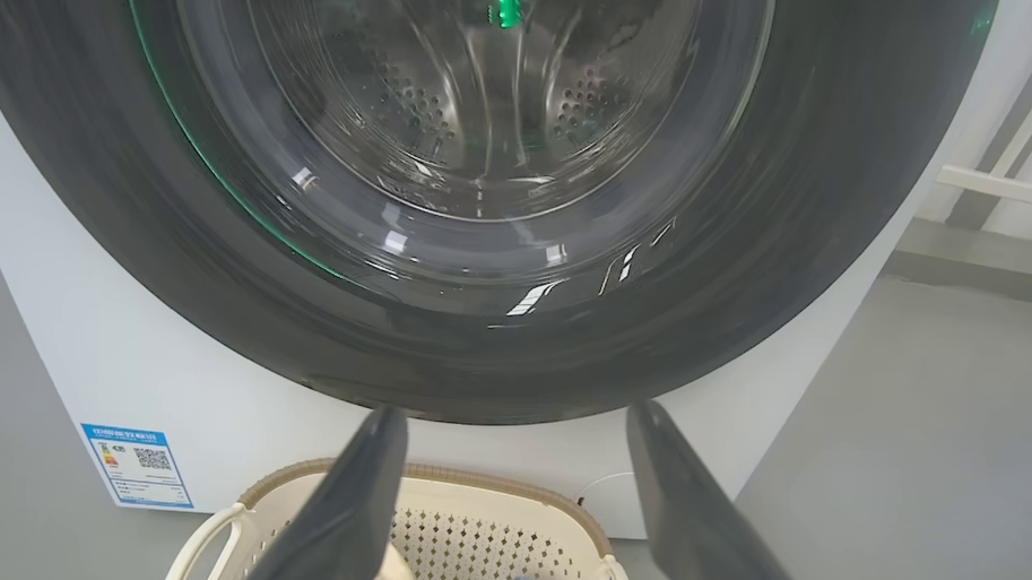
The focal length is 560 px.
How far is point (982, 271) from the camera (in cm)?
123.2
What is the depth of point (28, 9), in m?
0.242
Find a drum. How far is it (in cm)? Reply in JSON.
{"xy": [488, 118], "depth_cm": 35.3}
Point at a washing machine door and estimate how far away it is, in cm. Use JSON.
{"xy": [488, 366], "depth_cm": 37.0}
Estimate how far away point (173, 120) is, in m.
0.291
